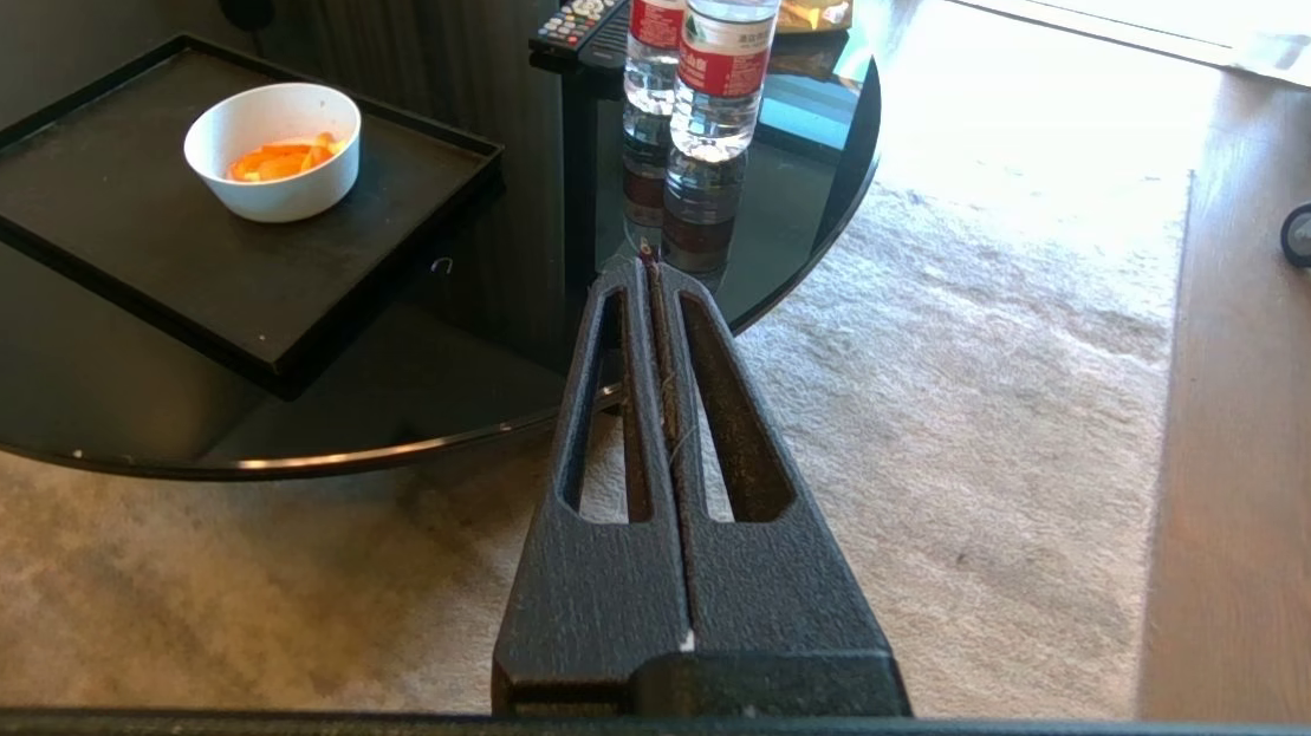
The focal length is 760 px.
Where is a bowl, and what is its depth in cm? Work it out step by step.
Position in the image: (287, 111)
Endpoints: (185, 152), (359, 152)
Apparent size = 359 − 185 = 174 px
True size ≈ 12.2 cm
Depth = focal length × true size ÷ apparent size = 760 × 12.2 ÷ 174 = 53.3 cm
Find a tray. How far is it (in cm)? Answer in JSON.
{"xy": [78, 184], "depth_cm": 56.3}
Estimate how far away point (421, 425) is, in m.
0.424
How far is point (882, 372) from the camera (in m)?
1.008
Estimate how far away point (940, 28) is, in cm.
163.4
